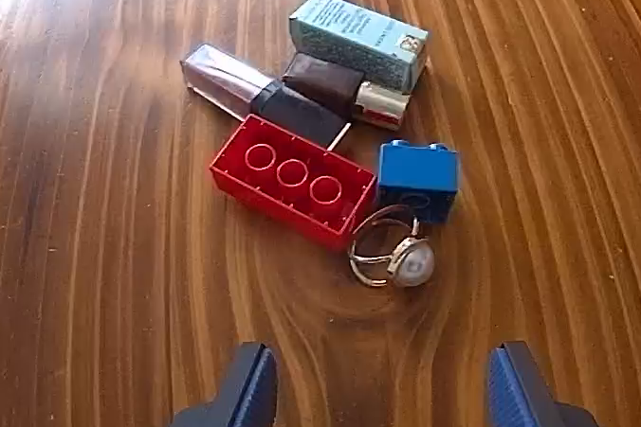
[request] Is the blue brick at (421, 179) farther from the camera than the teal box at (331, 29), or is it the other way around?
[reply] teal box
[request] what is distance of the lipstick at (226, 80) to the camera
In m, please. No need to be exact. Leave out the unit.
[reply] 0.26
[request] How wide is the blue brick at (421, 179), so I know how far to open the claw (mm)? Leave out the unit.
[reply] 31
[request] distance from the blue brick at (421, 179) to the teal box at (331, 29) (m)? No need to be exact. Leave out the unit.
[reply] 0.09
